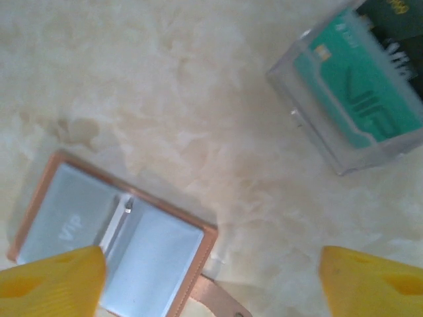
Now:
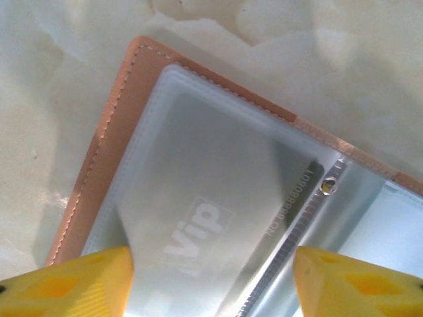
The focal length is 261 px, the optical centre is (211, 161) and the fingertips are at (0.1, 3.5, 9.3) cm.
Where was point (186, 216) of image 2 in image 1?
[67, 221]
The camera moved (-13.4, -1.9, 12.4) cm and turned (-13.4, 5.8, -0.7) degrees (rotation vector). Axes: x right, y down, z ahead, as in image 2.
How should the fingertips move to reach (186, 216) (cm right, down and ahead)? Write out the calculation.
In image 1: (67, 221)
Lens distortion: small
With the camera's turn undone = (67, 221) rotated by (13.4, -5.8, 0.7) degrees = (34, 159)
Parallax in x = 34 − 186 = -152 px
Pixels from centre = 34 − 211 = -177 px
Depth = (focal length × move right − pixels from centre × move ahead) / parallax = (261 × (-13.4) − (-177) × 12.4) / (-152) = (-3497.4 − (-2194.8)) / (-152) = -1302.6 / (-152) = 8.6 cm
Right of the camera = (x − centre x) × depth / focal length = (186 − 211) × 8.6 / 261 = -0.8 cm
Down from the camera = (y − centre y) × depth / focal length = (216 − 161) × 8.6 / 261 = 1.8 cm
Offset = (right, down, depth) − fingertips = (-0.8, 1.8, 8.6) − (0.1, 3.5, 9.3) = (-0.9, -1.7, -0.7) cm
Would the fingertips close on that exact spot? no
